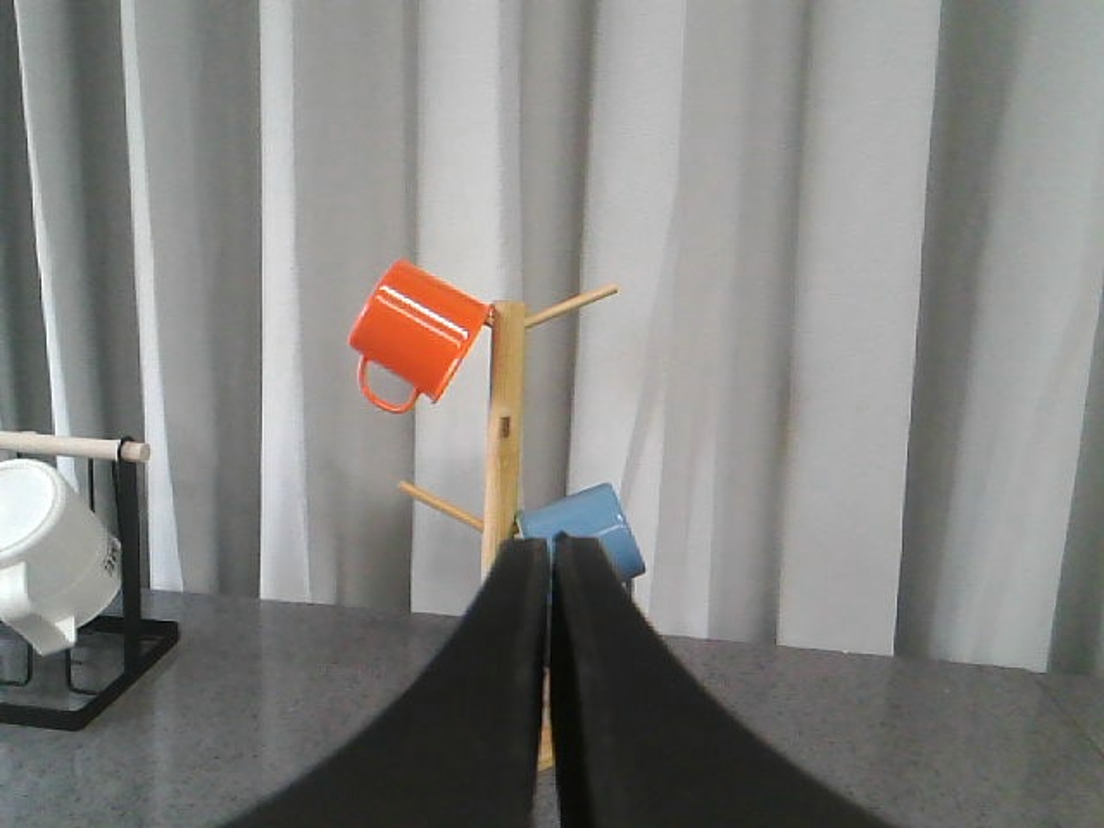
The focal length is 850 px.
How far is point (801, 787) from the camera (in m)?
0.06
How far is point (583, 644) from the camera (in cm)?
8.3
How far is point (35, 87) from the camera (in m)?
0.67
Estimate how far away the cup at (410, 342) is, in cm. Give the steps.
True span ≈ 6.5 cm
Edge pixels: (360, 316), (456, 367)
Span in pixels = √((456 − 360)² + (367 − 316)²) = 109 px
Depth = focal length × true span / span in pixels = 850 × 6.5 / 109 = 50.7 cm
